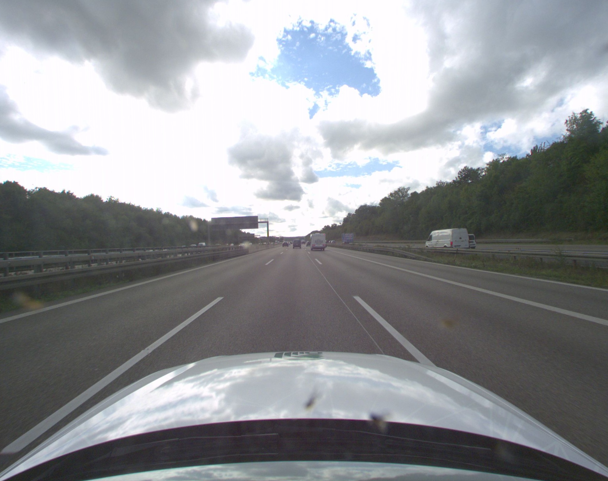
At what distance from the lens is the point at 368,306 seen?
22.4 feet

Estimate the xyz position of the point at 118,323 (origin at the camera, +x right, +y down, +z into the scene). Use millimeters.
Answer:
(-3582, 1568, 5524)

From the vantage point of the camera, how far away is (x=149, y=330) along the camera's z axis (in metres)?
5.10

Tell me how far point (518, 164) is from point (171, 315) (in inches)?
2718

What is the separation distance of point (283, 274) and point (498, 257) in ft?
51.3

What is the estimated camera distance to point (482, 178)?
64192mm

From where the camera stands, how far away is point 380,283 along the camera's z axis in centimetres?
1029

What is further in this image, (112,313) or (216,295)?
(216,295)

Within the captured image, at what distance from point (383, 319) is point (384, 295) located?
9.41 ft

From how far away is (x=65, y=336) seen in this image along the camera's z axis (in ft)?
15.8

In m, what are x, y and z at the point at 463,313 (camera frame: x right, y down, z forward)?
(3.22, 1.46, 6.10)

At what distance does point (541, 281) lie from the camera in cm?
1063

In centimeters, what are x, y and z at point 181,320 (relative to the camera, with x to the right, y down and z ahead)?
(-243, 156, 573)

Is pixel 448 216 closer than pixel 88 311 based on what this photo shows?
No

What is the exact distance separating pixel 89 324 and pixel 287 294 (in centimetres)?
471

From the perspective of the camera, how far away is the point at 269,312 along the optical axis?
6268 millimetres

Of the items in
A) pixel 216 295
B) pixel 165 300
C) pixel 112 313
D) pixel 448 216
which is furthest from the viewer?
pixel 448 216

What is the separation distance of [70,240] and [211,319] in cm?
7542

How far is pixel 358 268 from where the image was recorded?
16144mm

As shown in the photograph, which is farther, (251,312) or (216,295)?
(216,295)

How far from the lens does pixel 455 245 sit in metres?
30.2

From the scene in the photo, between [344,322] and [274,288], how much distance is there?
455cm

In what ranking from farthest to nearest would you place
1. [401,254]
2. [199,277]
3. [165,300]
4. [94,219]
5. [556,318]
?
[94,219] → [401,254] → [199,277] → [165,300] → [556,318]
